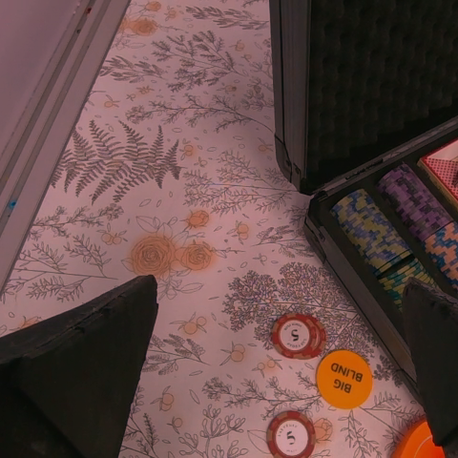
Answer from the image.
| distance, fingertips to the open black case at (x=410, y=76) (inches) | 11.2 |
